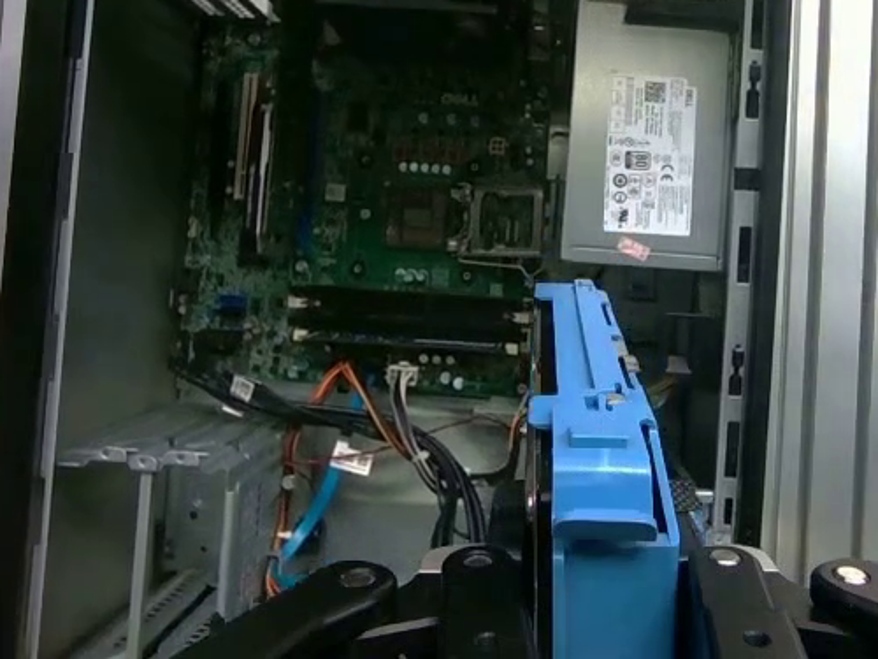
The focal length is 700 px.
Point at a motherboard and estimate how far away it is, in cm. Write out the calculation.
Position in the image: (366, 201)
Edge pixels: (190, 195), (541, 231)
Size in the image = √((541 − 190)² + (231 − 195)²) = 353 px
Actual size ≈ 24.2 cm
Distance = focal length × actual size / size in the image = 700 × 24.2 / 353 = 48.0 cm
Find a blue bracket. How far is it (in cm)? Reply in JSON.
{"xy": [615, 540], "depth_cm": 11.5}
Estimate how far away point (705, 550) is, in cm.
11.6
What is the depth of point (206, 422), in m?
0.412
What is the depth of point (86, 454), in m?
0.333
